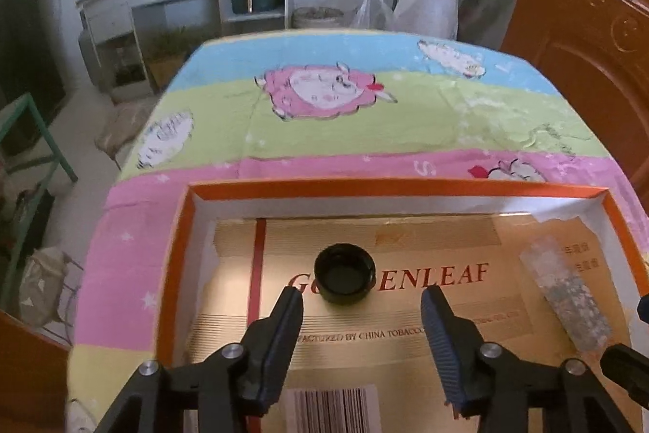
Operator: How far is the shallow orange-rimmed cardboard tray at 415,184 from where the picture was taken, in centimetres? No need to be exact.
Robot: 16 centimetres
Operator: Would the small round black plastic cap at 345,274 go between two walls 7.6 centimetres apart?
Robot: yes
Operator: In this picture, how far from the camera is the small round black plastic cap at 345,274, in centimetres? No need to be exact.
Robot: 15 centimetres
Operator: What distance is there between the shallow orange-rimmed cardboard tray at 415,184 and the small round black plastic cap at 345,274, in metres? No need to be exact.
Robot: 0.06 metres
